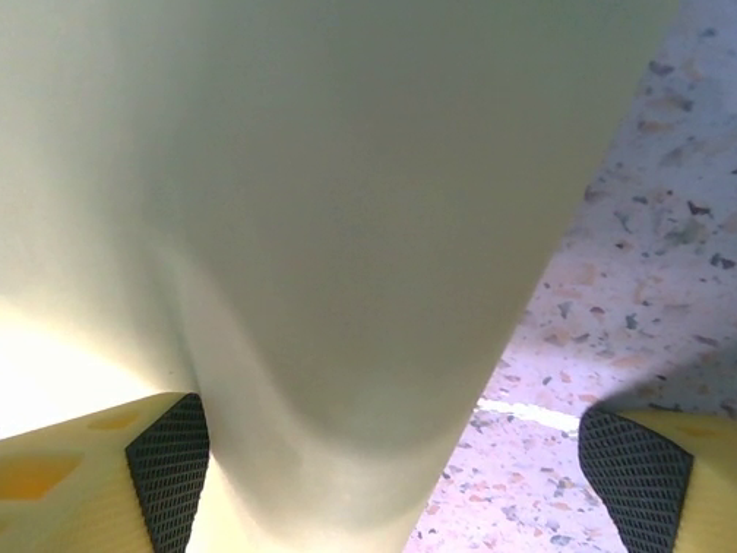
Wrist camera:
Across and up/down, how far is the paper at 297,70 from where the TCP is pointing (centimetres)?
Left 1.4 centimeters and up 5.7 centimeters
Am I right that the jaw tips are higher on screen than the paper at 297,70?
No
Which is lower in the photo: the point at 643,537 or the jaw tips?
The point at 643,537
